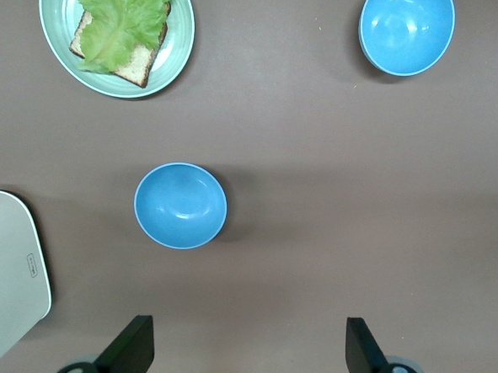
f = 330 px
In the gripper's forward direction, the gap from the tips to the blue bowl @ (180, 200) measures 14.4 inches.
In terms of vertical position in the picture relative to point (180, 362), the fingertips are further up.
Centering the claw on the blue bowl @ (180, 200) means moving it 5.4 inches to the left and 1.2 inches up.
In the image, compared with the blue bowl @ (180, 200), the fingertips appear lower.
